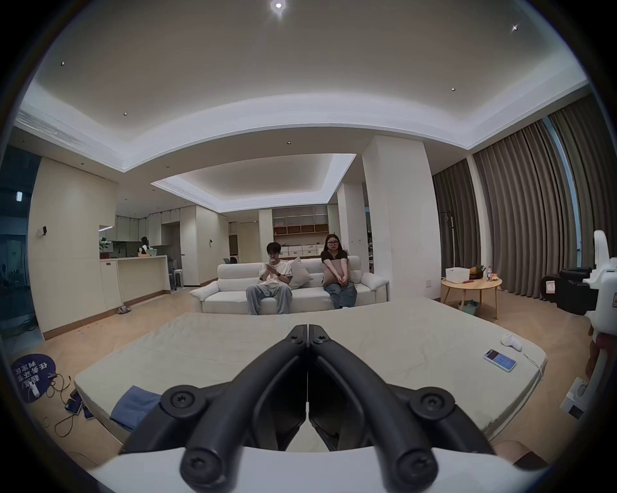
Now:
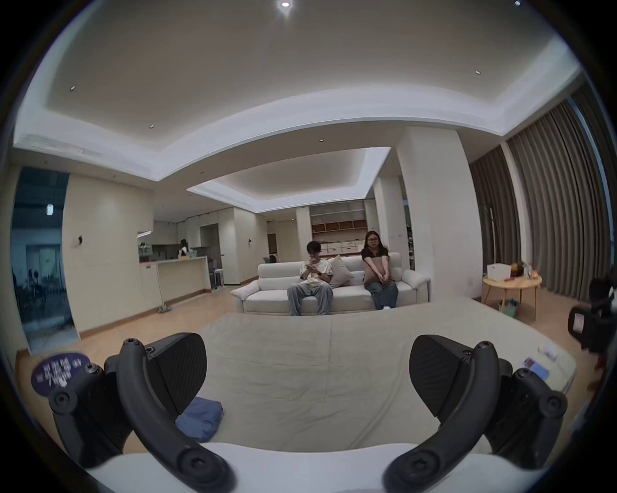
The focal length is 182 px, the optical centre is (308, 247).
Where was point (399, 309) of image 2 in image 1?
[357, 308]
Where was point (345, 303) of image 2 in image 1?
[304, 304]
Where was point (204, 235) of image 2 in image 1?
[165, 233]
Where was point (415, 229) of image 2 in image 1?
[375, 235]
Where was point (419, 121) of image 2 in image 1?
[387, 130]
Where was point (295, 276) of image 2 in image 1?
[254, 277]
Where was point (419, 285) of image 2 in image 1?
[377, 287]
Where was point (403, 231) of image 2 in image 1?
[363, 237]
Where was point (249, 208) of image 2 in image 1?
[212, 207]
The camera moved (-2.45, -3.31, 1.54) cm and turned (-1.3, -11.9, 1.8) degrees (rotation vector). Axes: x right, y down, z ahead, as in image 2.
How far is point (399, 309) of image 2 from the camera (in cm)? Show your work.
In image 1: (357, 308)
Lens distortion: too large to triangulate
Depth by eye ≈ 114.4 cm
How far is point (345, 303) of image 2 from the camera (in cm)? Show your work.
In image 1: (304, 304)
Lens distortion: small
With the camera's turn undone = (304, 304) rotated by (1.3, 11.9, -1.8) degrees = (344, 300)
Disparity in y = 300 - 303 = -3 px, too small to triangulate
Depth by eye ≈ 208.8 cm
